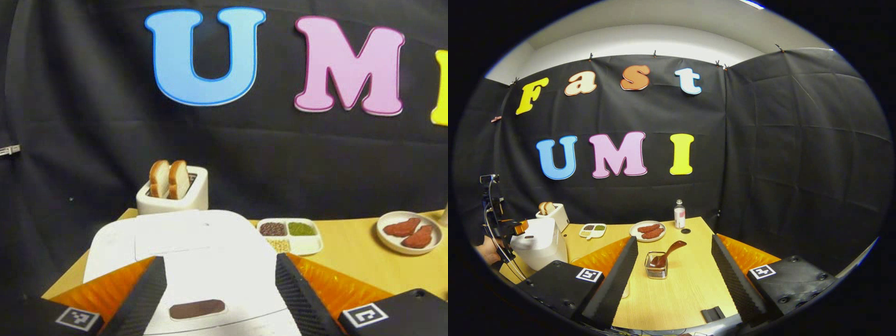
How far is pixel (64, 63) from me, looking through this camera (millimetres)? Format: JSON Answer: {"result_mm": 588}
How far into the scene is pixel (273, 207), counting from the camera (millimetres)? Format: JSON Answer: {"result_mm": 732}
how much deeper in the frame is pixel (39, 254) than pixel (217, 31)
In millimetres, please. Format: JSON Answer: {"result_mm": 143}
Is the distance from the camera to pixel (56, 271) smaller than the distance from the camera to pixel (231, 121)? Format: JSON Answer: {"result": false}
